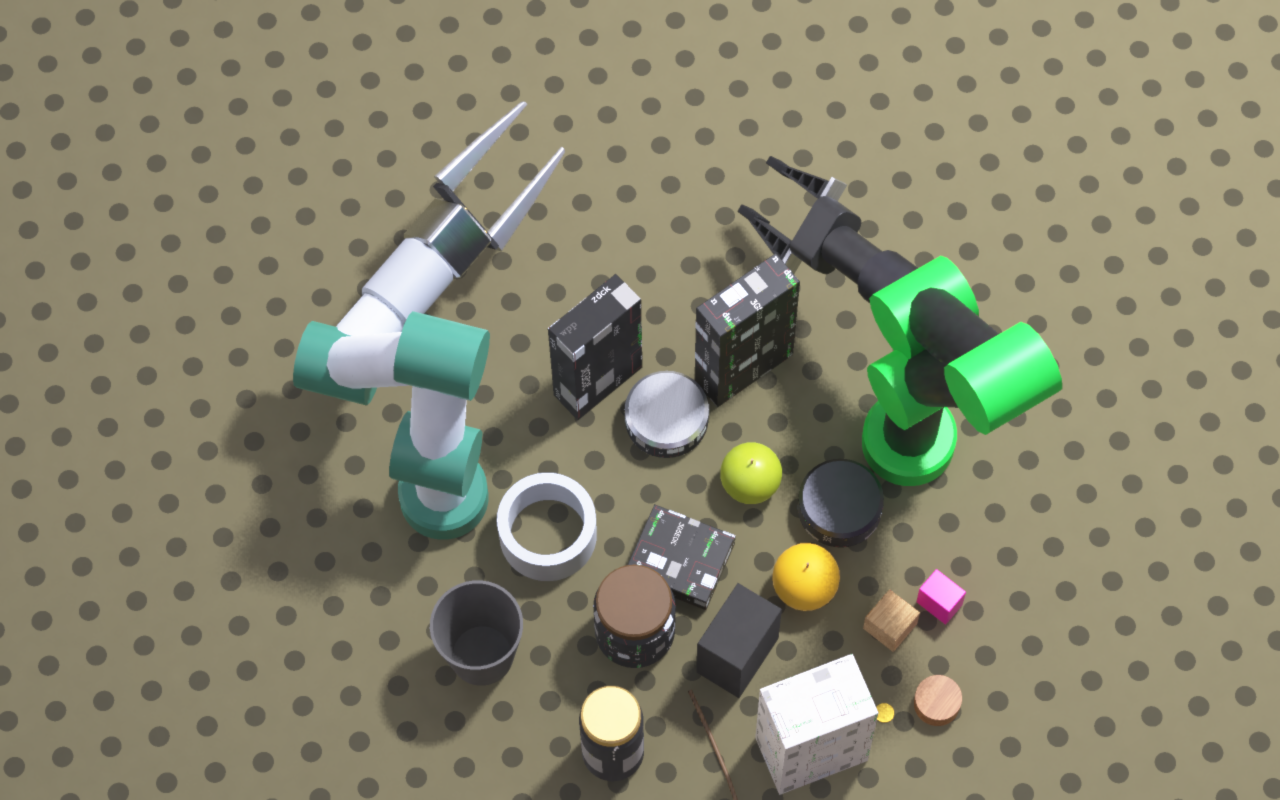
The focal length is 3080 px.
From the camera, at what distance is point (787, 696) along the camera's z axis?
2.858 m

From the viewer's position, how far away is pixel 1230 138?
3.257m

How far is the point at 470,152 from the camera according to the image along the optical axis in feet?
10.135

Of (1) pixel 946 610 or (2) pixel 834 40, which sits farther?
(2) pixel 834 40

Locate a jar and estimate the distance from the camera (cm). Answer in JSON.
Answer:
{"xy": [612, 733], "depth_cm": 287.8}

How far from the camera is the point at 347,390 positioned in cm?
302.6

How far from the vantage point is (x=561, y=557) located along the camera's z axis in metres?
3.035

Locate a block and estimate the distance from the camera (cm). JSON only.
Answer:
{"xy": [941, 596], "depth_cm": 302.4}

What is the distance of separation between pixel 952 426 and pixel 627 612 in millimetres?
397

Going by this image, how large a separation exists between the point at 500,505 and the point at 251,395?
29.9 centimetres

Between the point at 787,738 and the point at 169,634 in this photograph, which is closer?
the point at 787,738

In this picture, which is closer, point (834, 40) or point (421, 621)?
point (421, 621)

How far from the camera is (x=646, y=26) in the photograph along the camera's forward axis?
3.313m

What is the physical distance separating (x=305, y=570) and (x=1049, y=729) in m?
0.755

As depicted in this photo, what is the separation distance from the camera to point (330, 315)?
125.52 inches

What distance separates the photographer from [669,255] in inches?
126.41

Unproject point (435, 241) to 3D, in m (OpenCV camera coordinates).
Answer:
(-0.203, -0.158, 3.059)

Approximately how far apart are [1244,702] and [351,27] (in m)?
1.180

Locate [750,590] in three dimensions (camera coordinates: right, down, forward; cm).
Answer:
(10.7, 18.4, 297.2)
